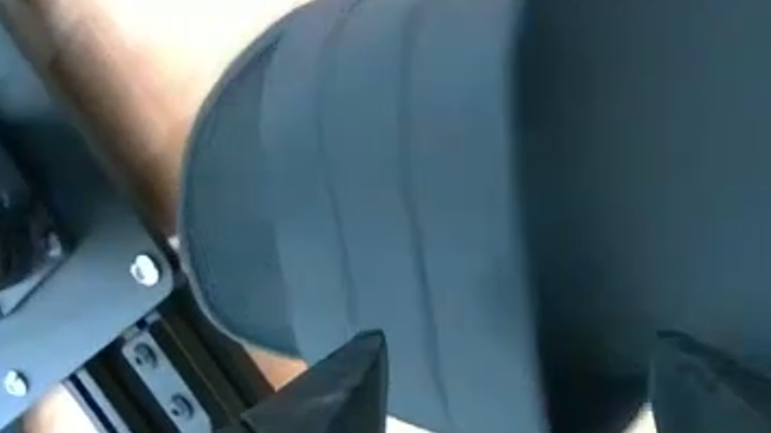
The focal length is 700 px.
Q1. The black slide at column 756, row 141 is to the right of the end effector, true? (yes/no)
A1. yes

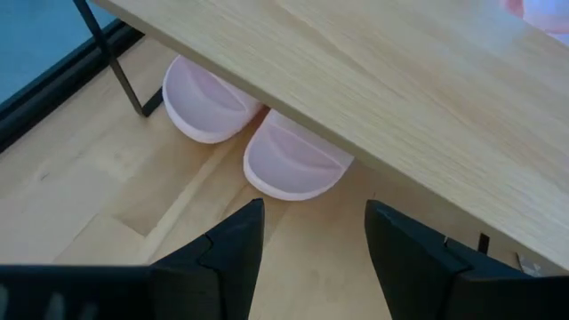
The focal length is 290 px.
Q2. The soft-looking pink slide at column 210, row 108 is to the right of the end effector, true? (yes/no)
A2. no

